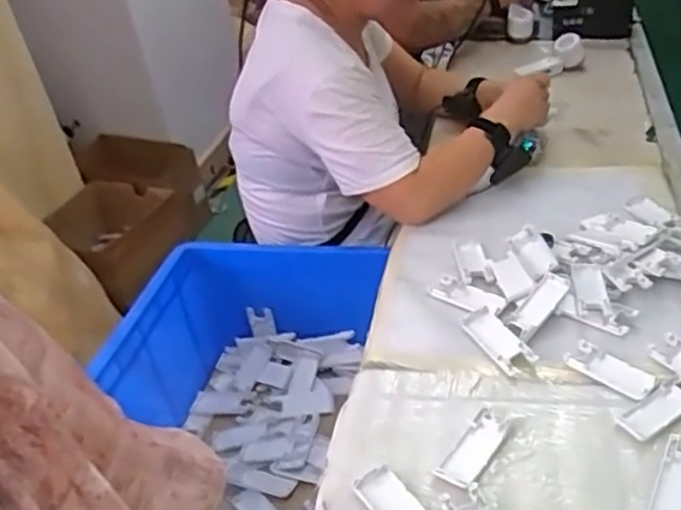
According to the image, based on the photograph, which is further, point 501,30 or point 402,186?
point 501,30

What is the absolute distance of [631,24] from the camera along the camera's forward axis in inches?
59.79

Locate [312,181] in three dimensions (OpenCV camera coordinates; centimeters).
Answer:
(-3.9, -11.4, 114.1)

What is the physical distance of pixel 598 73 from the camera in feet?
4.560

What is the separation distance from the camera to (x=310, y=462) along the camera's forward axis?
1006 mm

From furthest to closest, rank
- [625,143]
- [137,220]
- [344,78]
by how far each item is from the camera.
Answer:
[137,220] → [625,143] → [344,78]

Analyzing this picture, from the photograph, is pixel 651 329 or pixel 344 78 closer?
pixel 651 329

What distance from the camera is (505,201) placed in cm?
104.1

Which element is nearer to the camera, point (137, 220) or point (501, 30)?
point (501, 30)

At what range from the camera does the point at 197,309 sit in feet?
3.844

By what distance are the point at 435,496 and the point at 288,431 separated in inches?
18.67

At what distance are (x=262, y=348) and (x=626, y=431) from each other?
677 millimetres

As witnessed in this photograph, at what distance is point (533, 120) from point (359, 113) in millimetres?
285

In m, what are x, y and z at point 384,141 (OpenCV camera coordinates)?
(0.066, -0.160, 1.006)

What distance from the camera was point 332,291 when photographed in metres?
1.140

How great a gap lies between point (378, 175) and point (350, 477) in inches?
19.18

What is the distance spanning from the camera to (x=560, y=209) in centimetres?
99.8

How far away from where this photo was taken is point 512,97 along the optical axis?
1.101 metres

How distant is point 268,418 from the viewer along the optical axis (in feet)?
3.614

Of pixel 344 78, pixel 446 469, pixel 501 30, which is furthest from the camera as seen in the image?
pixel 501 30

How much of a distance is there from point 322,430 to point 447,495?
45.7 centimetres

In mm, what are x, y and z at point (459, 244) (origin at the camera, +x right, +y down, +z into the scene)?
(164, -15, 950)

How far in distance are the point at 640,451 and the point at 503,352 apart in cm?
18.9
